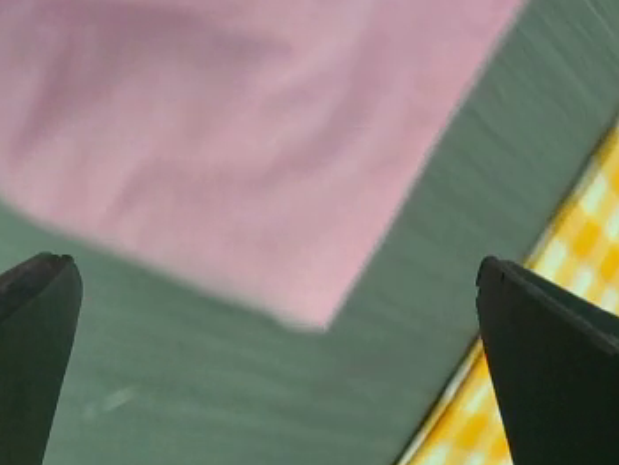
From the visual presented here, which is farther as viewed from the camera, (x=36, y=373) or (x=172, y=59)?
(x=172, y=59)

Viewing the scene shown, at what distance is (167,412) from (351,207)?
0.417 ft

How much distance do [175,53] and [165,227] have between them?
2.74 inches

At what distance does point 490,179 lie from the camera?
1.294 ft

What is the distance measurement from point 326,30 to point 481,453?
0.337 metres

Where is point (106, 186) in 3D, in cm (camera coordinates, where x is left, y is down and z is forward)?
(7.5, -1.7, 25.6)

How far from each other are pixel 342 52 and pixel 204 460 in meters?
0.204

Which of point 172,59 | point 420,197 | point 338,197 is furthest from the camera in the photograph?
point 420,197

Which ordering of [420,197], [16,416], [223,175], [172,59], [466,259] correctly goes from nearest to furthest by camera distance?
[16,416] → [172,59] → [223,175] → [420,197] → [466,259]

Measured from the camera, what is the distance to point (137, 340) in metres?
0.291

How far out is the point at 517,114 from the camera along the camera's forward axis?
0.387 meters

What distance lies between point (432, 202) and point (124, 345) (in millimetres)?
176

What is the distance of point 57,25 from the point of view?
22.4 cm

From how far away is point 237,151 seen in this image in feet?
0.936

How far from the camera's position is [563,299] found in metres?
0.116

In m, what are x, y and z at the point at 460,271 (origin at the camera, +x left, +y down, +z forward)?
(-0.088, 0.022, 0.410)

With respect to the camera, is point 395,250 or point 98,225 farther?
point 395,250

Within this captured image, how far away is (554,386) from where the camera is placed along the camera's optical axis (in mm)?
111

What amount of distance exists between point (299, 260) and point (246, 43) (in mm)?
108

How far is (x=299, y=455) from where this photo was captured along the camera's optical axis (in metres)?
0.384

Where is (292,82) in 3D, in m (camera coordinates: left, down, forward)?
(0.007, -0.063, 0.288)

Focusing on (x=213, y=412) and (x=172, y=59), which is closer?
(x=172, y=59)

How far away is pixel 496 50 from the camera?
1.168 feet
